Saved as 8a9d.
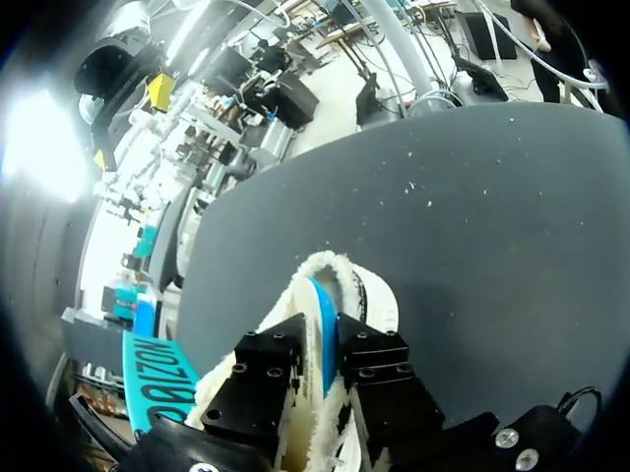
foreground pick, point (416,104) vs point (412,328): point (412,328)
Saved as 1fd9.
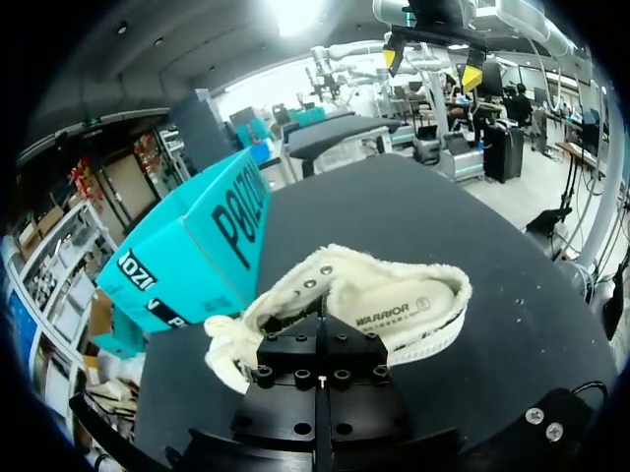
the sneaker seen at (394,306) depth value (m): 0.181
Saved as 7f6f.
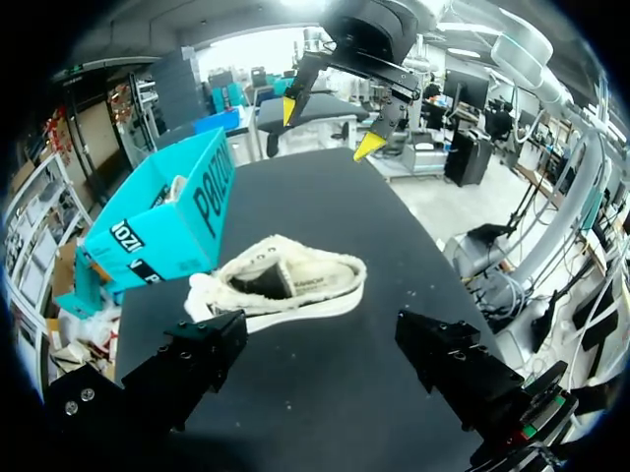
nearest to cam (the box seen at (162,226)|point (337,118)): box seen at (162,226)
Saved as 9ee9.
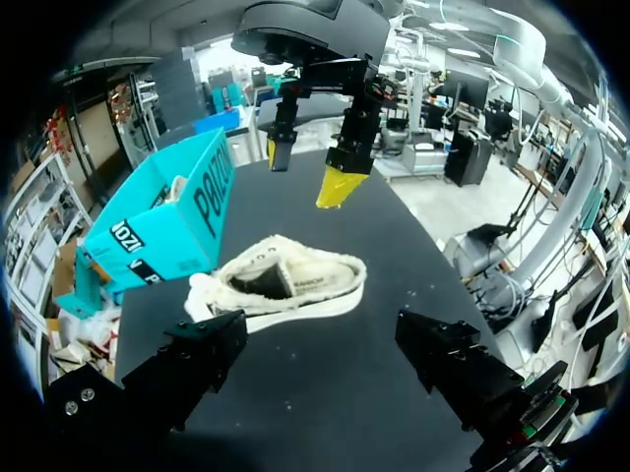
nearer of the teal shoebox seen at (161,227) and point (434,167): teal shoebox seen at (161,227)
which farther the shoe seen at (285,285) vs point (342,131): shoe seen at (285,285)
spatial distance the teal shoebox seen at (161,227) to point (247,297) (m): 0.186
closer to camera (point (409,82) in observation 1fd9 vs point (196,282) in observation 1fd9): point (196,282) in observation 1fd9
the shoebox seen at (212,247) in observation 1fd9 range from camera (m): 0.221
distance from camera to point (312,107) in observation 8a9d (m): 1.907
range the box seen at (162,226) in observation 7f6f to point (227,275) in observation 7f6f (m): 0.138
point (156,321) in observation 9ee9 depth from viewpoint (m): 0.271
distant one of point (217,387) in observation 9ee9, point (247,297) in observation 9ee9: point (247,297) in observation 9ee9
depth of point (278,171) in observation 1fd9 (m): 1.203
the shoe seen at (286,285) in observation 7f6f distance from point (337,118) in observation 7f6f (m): 1.183
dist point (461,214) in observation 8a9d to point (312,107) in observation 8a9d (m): 2.286
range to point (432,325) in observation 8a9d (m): 0.120
